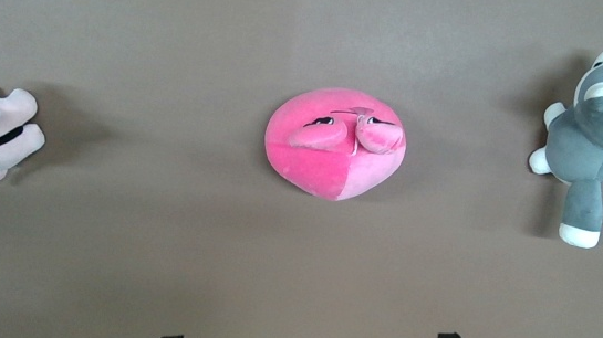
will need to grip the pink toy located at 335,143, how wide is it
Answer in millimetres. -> 183 millimetres
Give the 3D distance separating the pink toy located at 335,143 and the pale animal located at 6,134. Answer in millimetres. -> 473 millimetres
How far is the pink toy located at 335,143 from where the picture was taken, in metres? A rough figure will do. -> 0.48 metres
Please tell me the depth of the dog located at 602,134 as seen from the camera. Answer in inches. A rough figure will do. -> 21 inches
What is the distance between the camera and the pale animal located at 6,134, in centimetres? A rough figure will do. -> 59 centimetres
